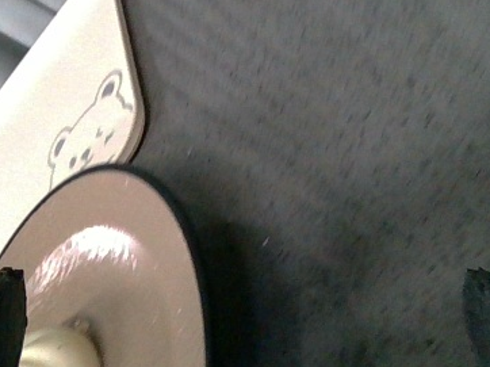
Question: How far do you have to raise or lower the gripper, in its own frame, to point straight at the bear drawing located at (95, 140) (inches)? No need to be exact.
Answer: Down: 4 inches

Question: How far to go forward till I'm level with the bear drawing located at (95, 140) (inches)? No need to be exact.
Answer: 11 inches

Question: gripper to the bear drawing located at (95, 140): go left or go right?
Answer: Left

